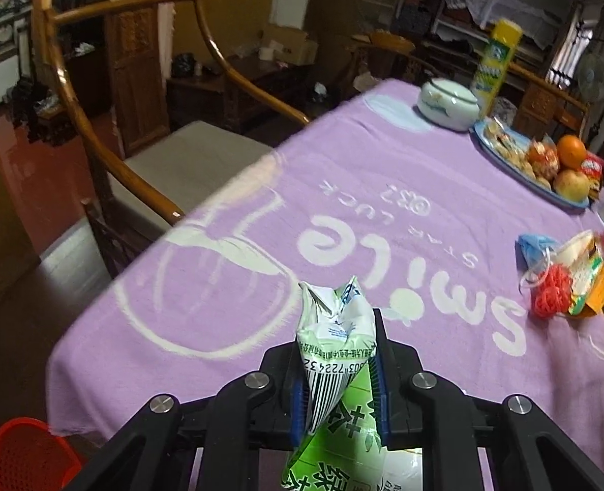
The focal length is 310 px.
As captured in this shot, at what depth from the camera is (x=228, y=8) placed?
5.318ft

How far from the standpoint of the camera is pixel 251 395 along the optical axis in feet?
0.241

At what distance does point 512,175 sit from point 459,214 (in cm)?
24.5

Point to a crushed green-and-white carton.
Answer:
(336, 374)

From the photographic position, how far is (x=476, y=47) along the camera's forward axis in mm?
3431

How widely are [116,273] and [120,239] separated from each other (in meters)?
0.321

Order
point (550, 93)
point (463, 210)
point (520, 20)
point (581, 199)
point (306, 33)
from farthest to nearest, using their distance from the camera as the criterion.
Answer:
1. point (520, 20)
2. point (306, 33)
3. point (550, 93)
4. point (581, 199)
5. point (463, 210)

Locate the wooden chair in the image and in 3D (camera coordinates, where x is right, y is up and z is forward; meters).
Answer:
[148, 161], at (-0.438, 0.232, 0.787)

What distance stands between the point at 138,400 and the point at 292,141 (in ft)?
1.142

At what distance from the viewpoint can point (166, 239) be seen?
0.253m

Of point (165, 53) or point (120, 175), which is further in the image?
point (165, 53)

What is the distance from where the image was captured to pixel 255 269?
0.253 m

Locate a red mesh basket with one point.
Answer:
(26,466)

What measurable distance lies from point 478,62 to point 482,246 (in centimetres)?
391.8

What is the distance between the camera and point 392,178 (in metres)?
0.386

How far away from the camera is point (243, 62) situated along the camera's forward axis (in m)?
1.876

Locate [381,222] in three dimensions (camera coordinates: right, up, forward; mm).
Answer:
(83, 25, 324)

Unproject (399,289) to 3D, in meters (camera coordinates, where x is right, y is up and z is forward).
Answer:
(0.085, -0.039, 0.264)

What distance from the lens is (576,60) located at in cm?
207.6

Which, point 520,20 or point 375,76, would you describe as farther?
point 520,20

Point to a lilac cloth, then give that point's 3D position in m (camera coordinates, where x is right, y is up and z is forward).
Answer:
(392,181), at (0.115, 0.082, 0.382)
